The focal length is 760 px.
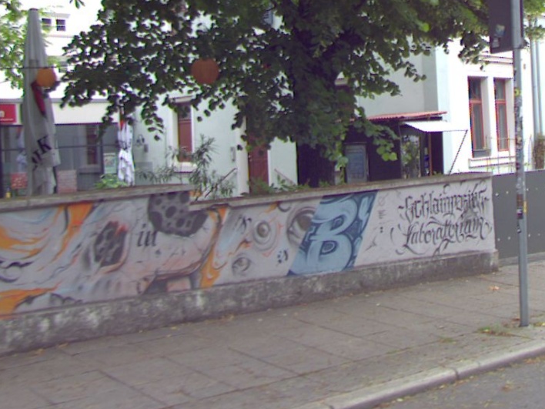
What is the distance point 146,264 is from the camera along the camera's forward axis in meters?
6.73

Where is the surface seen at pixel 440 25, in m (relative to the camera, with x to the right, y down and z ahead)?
(2.18, -2.23, 9.62)

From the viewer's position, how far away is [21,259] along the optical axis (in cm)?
606

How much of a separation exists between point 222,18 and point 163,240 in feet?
18.8

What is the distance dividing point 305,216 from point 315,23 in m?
2.34

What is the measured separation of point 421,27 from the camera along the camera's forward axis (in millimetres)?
9727

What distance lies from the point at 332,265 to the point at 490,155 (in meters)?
10.1

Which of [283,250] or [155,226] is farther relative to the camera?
[283,250]

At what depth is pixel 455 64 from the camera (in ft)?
53.0

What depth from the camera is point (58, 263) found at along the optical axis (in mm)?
6310

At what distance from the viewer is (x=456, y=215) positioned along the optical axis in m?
9.11

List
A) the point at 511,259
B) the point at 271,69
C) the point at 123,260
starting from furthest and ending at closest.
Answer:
the point at 511,259 → the point at 271,69 → the point at 123,260

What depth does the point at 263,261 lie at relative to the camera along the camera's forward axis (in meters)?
7.45

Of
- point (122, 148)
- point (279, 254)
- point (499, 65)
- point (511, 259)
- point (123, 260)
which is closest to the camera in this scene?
point (123, 260)

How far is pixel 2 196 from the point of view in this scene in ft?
24.4

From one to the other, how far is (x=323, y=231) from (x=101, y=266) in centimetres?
241

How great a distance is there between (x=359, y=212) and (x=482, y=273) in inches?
79.4

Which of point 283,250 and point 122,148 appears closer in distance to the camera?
point 283,250

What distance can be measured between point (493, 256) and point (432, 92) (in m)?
6.99

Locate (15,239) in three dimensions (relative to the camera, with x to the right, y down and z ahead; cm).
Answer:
(-197, 25, 608)

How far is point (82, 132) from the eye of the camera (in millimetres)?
26194

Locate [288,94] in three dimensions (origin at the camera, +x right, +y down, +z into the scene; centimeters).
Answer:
(20, -125, 891)

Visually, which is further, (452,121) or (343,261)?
(452,121)
